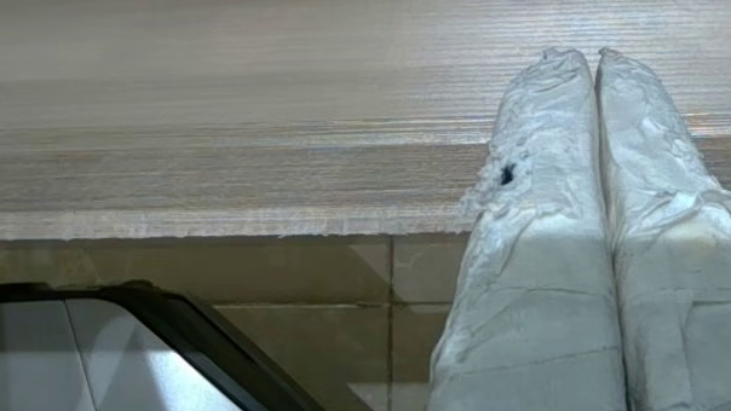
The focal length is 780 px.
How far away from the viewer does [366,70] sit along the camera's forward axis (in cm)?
33.7

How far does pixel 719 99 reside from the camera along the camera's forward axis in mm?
298

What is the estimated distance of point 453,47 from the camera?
328 millimetres

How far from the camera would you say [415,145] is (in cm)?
30.7

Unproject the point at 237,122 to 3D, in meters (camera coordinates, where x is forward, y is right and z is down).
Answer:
(0.349, -0.053, -0.036)

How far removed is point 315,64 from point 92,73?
0.325 feet

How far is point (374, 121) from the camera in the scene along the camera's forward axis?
13.13 inches

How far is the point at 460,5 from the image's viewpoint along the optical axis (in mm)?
329

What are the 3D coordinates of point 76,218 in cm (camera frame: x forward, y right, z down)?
(34.3, -11.2, 0.3)

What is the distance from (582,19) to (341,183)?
12.0 cm

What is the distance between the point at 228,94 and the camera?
35.2 cm

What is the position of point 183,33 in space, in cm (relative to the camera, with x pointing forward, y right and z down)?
(35.9, -7.8, -7.6)

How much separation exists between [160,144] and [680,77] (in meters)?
0.215

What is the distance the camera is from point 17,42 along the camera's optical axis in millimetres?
378

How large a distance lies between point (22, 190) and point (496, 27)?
20.4 centimetres

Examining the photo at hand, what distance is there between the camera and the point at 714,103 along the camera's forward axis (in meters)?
0.298
